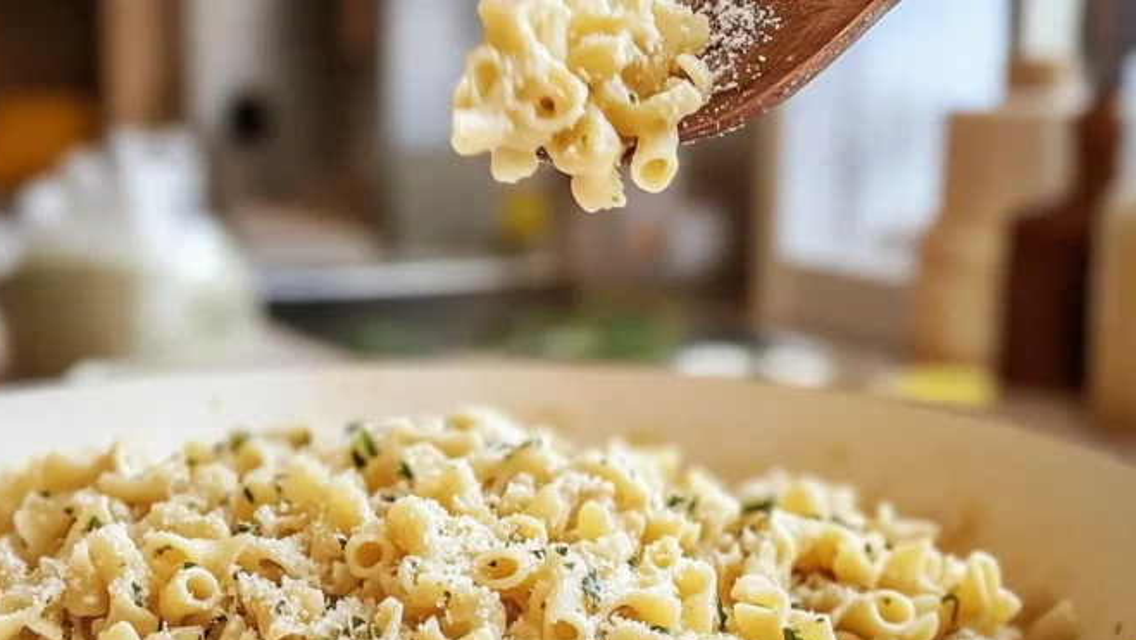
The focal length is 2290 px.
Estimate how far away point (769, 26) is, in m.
0.84
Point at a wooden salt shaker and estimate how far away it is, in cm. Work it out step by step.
Position in the image: (986, 207)
Endpoints: (931, 359), (1045, 62)
Span in pixels = sqrt((1045 - 931)^2 + (359 - 62)^2) = 318 px
Actual span: about 17.0 cm
Depth = focal length * actual span / span in pixels = 2290 * 17.0 / 318 = 122.4 cm
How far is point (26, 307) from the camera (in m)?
1.16
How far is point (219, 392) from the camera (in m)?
0.95
